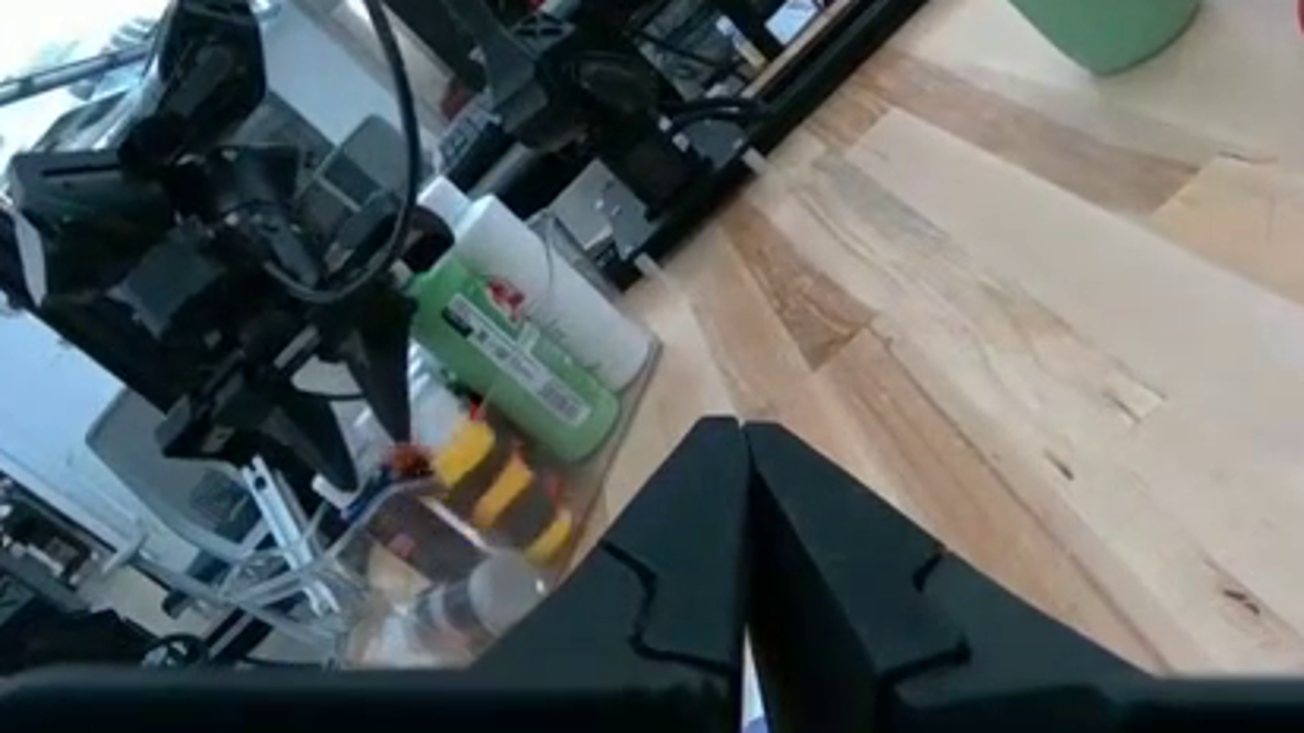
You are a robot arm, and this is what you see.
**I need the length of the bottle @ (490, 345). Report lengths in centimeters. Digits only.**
13.8

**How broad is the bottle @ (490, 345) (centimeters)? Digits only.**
4.9

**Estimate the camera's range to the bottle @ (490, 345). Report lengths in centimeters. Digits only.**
57.2

